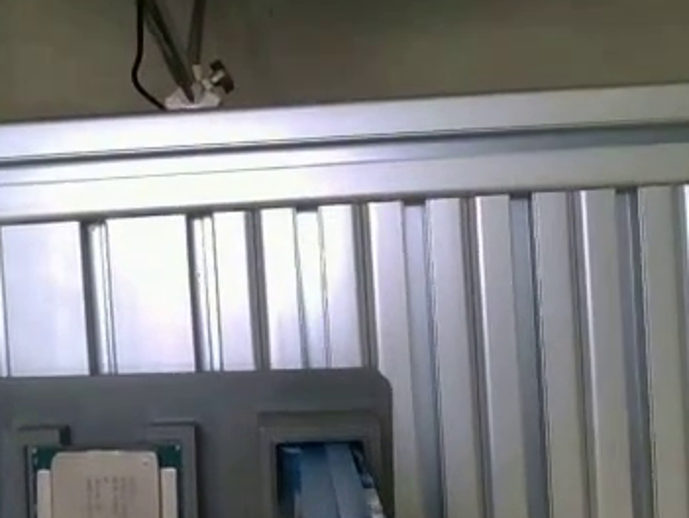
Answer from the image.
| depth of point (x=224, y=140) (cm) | 29 |
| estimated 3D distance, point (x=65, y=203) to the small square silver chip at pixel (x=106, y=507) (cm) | 11 |
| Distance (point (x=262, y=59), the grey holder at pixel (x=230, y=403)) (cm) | 96 |
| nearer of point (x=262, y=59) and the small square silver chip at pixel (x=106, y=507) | small square silver chip at pixel (x=106, y=507) |
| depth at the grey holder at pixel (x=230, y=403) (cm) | 27 |
